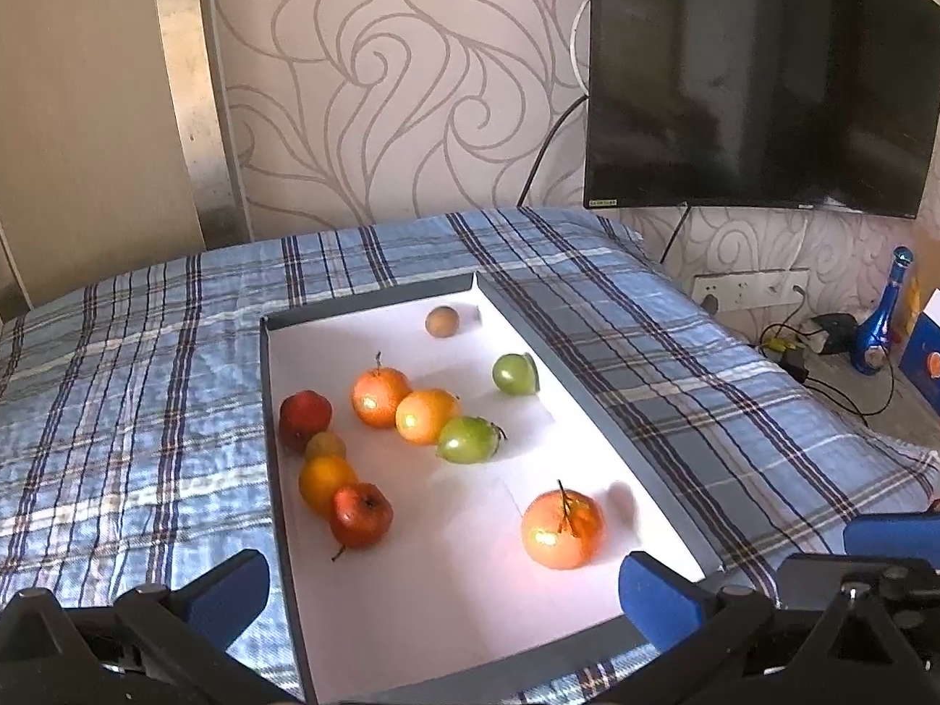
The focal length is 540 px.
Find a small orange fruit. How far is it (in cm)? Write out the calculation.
Pixel: (424, 411)
Opposite edges: (405, 439), (444, 390)
Apparent span = √((444 − 405)² + (439 − 390)²) = 63 px
Actual span ≈ 3.6 cm
Depth = focal length × actual span / apparent span = 540 × 3.6 / 63 = 30.9 cm
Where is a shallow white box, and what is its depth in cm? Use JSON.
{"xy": [444, 610], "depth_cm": 23.9}
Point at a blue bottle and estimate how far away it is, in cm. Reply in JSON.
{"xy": [870, 352], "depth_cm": 93.0}
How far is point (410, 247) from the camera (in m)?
0.548
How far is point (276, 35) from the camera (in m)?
0.506
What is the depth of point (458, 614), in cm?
23.7
